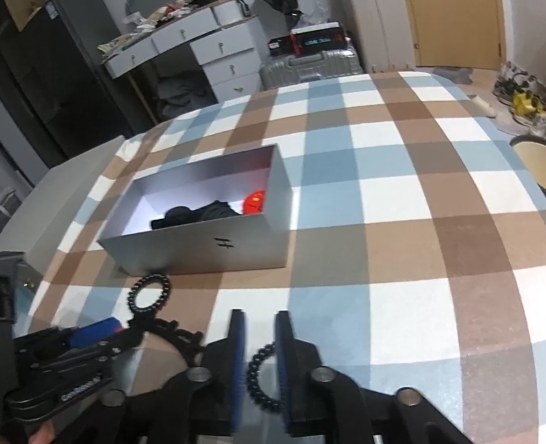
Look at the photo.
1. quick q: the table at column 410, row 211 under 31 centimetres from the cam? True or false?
True.
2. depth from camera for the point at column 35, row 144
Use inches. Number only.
75.7
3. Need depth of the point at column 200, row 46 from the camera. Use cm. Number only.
131.4
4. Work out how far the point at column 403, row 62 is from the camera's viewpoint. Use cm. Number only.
119.0
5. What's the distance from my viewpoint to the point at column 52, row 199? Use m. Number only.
0.470
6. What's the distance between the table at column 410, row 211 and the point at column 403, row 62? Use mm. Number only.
1377
